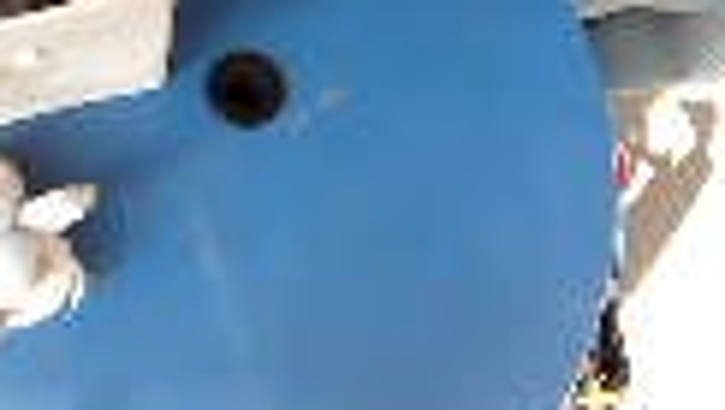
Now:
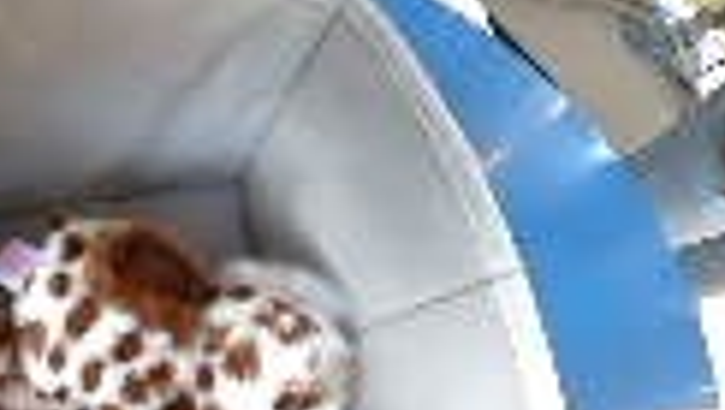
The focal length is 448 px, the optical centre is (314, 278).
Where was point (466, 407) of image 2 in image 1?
out of view
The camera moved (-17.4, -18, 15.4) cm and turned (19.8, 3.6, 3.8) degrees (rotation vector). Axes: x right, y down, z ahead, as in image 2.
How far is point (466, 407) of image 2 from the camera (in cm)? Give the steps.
Same point in image 1: out of view, so can't triangulate
Depth by eye ≈ 13.7 cm
